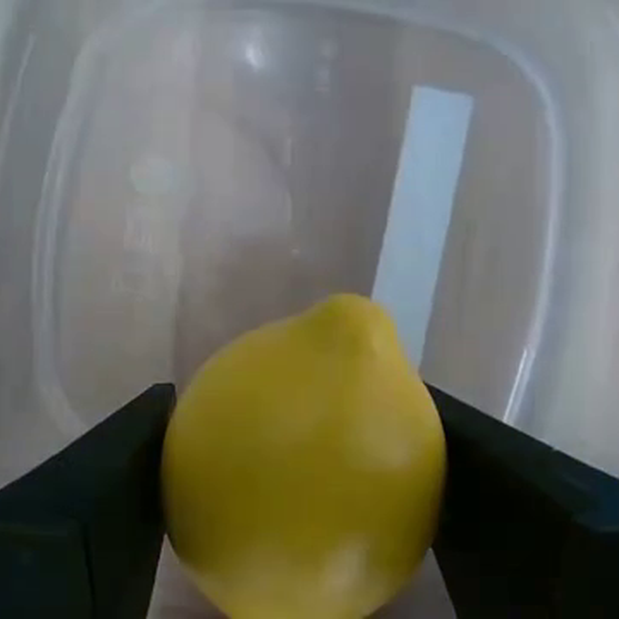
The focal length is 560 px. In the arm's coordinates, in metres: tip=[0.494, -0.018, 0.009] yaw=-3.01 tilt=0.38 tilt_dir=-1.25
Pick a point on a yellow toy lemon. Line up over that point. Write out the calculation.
Yellow toy lemon: at (305, 454)
Spot straight below the gripper: (296, 408)
Offset right in the picture ≈ 0.001 m
Offset up in the picture ≈ -0.001 m
Picture right, in the arm's axes = (cos(yaw), sin(yaw)) = (cos(-3.01), sin(-3.01)) = (-0.991, -0.131)
Picture up, in the arm's axes = (-sin(yaw), cos(yaw)) = (0.131, -0.991)
Move = offset right * picture right + offset up * picture up = 0.001 * (-0.991, -0.131) + (-0.001) * (0.131, -0.991) = (-0.001, 0.001) m
Target = tip + move = (0.494, -0.018) + (-0.001, 0.001) = (0.493, -0.017) m
Distance to move = sqrt((-0.001)^2 + 0.001^2) = 0.001 m
Lined up before moving (within 0.02 m)? 0.001 < 0.02, so yes
